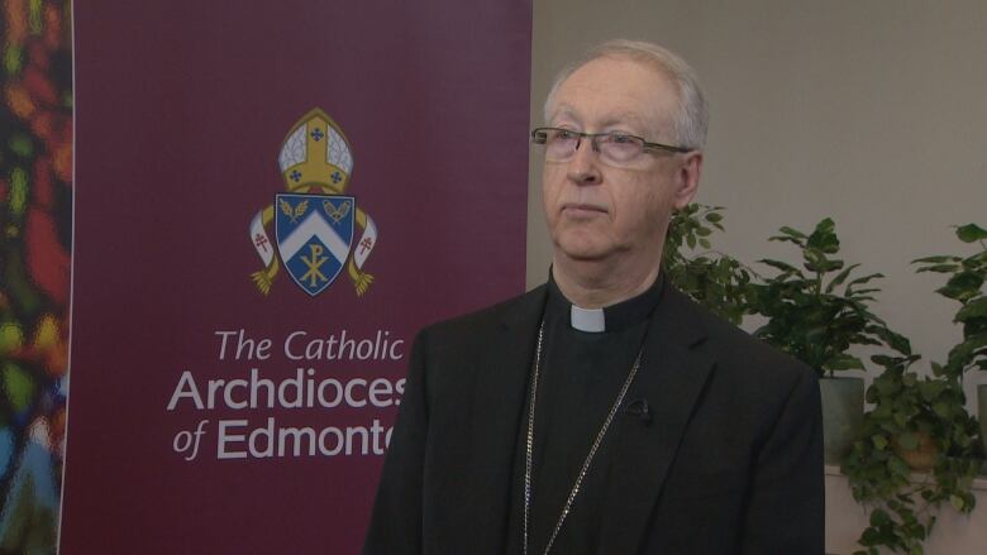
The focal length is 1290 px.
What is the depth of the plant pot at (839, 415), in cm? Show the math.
Edge pixels: (838, 376), (838, 464)
Physical span: about 28.7 cm
Span in the image = 464 - 376 = 88 px
Distance from the camera = focal length * physical span / span in the image = 1290 * 28.7 / 88 = 420.7 cm
